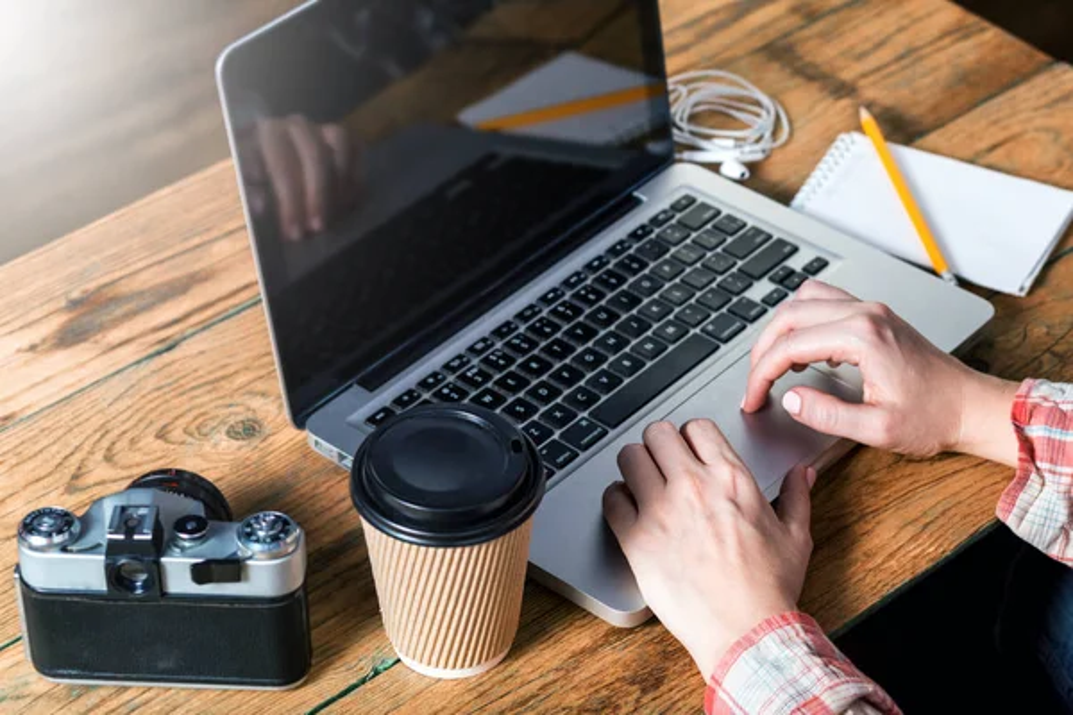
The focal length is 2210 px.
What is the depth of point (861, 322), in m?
1.196
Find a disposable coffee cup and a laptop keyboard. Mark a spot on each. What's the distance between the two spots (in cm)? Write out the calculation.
Disposable coffee cup: pixel (447, 533), depth ~ 99.8 cm
Laptop keyboard: pixel (617, 328), depth ~ 126.3 cm
Gap across the image ~ 13.0 cm
Depth gap = 126.3 - 99.8 = 26.5 cm
Straight-line distance = sqrt(gap across the image**2 + depth gap**2) = sqrt(13.0**2 + 26.5**2) = 29.5 cm
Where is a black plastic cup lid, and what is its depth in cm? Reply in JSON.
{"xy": [447, 476], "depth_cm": 101.3}
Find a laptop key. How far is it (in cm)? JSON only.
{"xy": [653, 381], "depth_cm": 123.2}
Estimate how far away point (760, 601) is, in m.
1.088
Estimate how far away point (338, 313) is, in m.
1.198
